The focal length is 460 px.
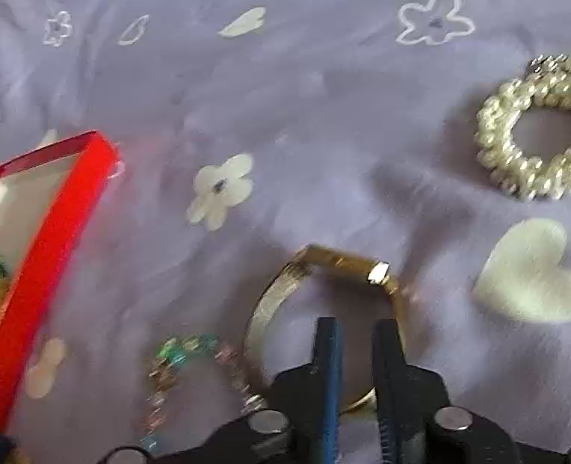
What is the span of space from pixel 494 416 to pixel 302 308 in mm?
81

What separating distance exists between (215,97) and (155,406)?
0.600 ft

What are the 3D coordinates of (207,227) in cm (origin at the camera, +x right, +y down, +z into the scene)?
(-3.8, -0.2, 21.9)

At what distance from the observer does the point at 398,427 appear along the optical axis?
0.078 metres

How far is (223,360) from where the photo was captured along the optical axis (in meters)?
0.175

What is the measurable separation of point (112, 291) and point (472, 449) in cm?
20.7

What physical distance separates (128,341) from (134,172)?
12.5 cm

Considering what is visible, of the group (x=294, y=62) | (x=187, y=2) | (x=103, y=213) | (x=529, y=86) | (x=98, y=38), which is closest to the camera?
(x=529, y=86)

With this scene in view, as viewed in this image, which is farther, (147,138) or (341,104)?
(147,138)

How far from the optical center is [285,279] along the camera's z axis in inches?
6.99

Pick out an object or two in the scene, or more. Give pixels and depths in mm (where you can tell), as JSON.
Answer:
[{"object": "gold watch", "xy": [344, 264], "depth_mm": 166}, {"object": "pearl bracelet", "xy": [551, 141]}]

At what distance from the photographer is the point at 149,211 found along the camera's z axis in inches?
10.01

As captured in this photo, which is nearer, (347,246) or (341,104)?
(347,246)

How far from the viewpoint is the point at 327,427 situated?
0.080 meters

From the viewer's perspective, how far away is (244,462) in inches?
2.75

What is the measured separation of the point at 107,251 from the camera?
256mm

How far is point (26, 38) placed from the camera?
1.497 feet

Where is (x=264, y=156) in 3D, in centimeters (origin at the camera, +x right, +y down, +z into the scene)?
(-1.0, -3.6, 22.2)
